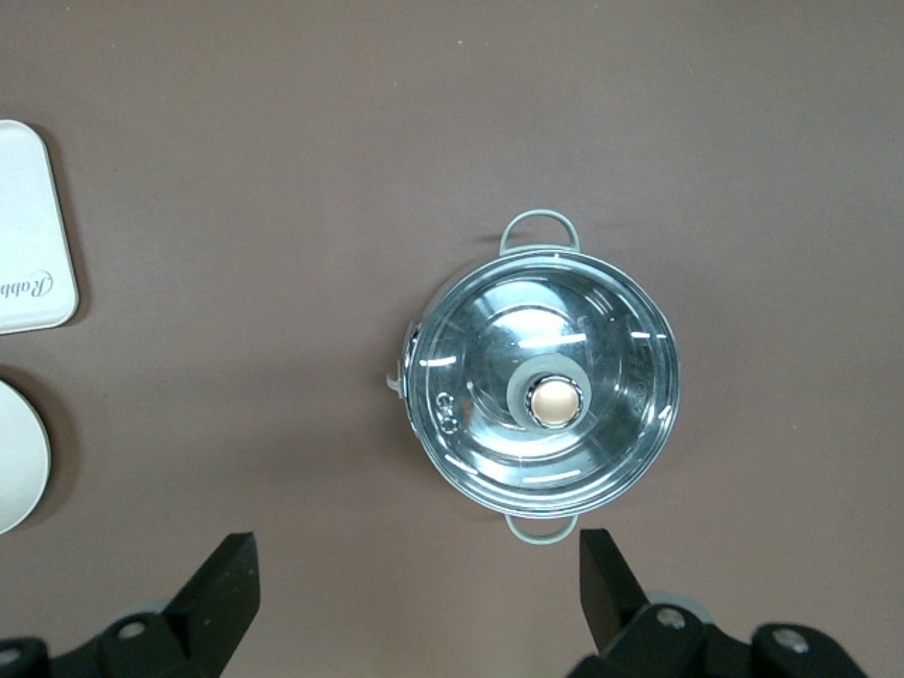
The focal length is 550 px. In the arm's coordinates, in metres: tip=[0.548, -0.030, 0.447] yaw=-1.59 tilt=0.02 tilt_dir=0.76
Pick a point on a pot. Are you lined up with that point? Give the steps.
Pot: at (538, 377)
Going straight down, the gripper lands at: (446, 365)
Offset right in the picture ≈ 0.074 m
Offset up in the picture ≈ 0.003 m
Picture right, in the arm's axes = (cos(yaw), sin(yaw)) = (cos(-1.59), sin(-1.59)) = (-0.019, -1.000)
Picture up, in the arm's axes = (-sin(yaw), cos(yaw)) = (1.000, -0.019)
Move = offset right × picture right + offset up × picture up = 0.074 × (-0.019, -1.000) + 0.003 × (1.000, -0.019) = (0.002, -0.074) m
Goal = tip + move = (0.548, -0.030) + (0.002, -0.074) = (0.550, -0.104) m
Length of the move = √(0.002² + (-0.074)²) = 0.074 m
Lined up (within 0.02 m)? 0.074 ≥ 0.02, so no
